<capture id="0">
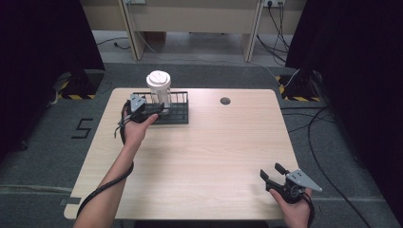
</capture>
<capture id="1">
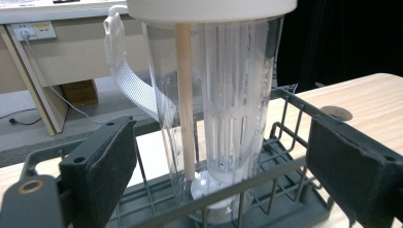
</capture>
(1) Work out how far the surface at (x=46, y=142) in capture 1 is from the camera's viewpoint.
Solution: 1416 mm or so.
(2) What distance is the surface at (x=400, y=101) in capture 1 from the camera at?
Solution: About 414 mm.
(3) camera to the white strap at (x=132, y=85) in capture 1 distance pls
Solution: It's roughly 161 mm from the lens.
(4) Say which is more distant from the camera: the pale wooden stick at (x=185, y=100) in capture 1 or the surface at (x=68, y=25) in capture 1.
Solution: The surface at (x=68, y=25) in capture 1, by depth.
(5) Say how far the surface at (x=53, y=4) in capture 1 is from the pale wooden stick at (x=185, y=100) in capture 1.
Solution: Approximately 1461 mm.
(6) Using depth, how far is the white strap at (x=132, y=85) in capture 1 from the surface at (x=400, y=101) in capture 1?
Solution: 495 mm or so.
